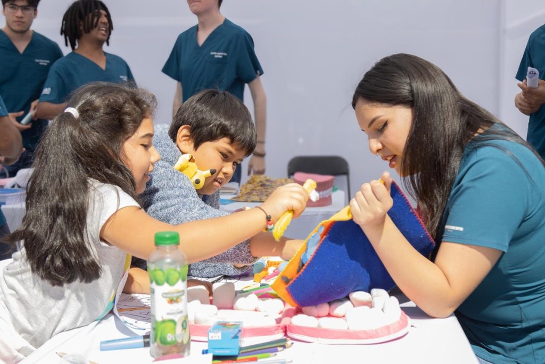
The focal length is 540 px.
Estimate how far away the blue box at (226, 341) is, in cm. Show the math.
Edges: (224, 321), (224, 356)
Physical size across the line of sight ≈ 5.9 cm
Size in the image = 356 - 321 = 35 px
Distance from the camera = focal length × physical size / size in the image = 540 × 5.9 / 35 = 91.0 cm
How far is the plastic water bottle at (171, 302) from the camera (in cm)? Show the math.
Edges: (165, 231), (170, 357)
Physical size across the line of sight ≈ 19.7 cm
Size in the image = √((170 - 165)² + (357 - 231)²) = 126 px
Distance from the camera = focal length × physical size / size in the image = 540 × 19.7 / 126 = 84.4 cm
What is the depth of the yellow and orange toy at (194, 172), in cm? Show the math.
Edges: (179, 157), (205, 181)
Physical size across the line of sight ≈ 9.8 cm
Size in the image = √((205 - 179)² + (181 - 157)²) = 35 px
Distance from the camera = focal length × physical size / size in the image = 540 × 9.8 / 35 = 151.2 cm
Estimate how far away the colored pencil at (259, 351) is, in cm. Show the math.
Edges: (239, 355), (284, 348)
Physical size across the line of sight ≈ 8.0 cm
Size in the image = √((284 - 239)² + (355 - 348)²) = 46 px
Distance from the camera = focal length × physical size / size in the image = 540 × 8.0 / 46 = 93.9 cm
